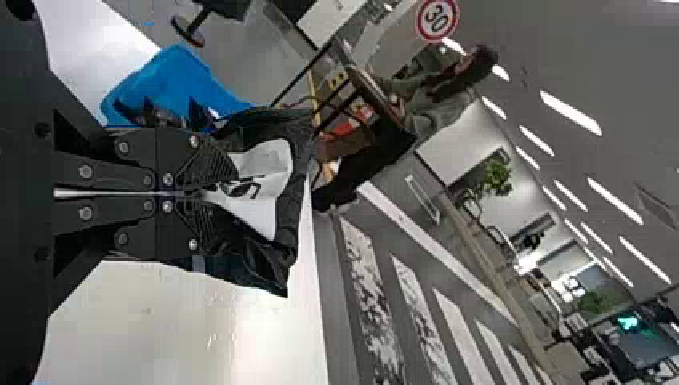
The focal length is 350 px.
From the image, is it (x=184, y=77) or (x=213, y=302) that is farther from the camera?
(x=184, y=77)

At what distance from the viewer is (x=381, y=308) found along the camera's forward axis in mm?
2493

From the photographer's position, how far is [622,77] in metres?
3.37

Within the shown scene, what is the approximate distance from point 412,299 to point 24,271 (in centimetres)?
318.9

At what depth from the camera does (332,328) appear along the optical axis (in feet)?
6.24

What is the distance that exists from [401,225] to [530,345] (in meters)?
3.26

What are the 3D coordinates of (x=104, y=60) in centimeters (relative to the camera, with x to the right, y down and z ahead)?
(-40.0, -21.8, 57.4)

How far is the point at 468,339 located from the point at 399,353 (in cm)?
157.6

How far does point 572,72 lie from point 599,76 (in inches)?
18.76

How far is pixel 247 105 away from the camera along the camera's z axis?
69.3 cm

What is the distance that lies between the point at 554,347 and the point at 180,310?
6727 millimetres

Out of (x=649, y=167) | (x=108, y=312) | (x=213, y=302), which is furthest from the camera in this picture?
(x=649, y=167)

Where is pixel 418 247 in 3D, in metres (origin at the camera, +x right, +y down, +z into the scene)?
(0.921, 0.710, 4.343)

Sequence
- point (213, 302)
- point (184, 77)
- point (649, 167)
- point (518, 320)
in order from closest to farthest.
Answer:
point (213, 302), point (184, 77), point (649, 167), point (518, 320)

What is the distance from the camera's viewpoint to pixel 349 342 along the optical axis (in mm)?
1947

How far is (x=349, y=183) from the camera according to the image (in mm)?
2343

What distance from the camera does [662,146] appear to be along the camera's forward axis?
142.70 inches

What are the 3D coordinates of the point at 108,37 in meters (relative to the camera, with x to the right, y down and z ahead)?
(-0.429, -0.278, 0.624)

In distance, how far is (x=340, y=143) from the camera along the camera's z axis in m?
2.29

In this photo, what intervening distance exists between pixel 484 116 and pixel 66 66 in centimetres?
789.3

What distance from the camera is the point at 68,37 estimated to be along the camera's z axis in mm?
548

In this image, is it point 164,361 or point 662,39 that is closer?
point 164,361

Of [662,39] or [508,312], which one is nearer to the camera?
[662,39]
